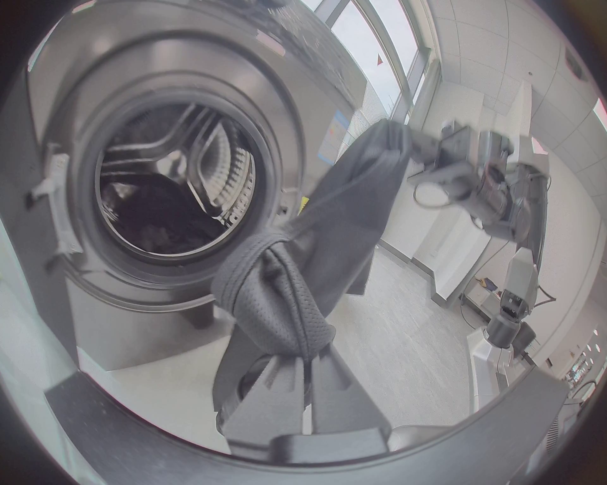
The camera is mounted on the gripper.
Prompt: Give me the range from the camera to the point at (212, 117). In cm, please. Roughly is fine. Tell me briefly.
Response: Measured from the camera, the point at (212, 117) is 36 cm away.

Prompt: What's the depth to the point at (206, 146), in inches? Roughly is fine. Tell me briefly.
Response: The distance from the camera to the point at (206, 146) is 16 in.

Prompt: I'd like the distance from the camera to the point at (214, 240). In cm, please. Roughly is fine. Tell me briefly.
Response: In camera coordinates, the point at (214, 240) has a depth of 37 cm.

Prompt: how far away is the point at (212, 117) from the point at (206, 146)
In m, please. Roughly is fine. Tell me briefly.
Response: The straight-line distance between the point at (206, 146) and the point at (212, 117) is 0.09 m.

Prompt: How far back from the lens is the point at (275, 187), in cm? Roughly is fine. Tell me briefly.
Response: The point at (275, 187) appears at a camera distance of 31 cm.

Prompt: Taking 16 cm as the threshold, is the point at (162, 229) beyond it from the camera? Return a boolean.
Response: True

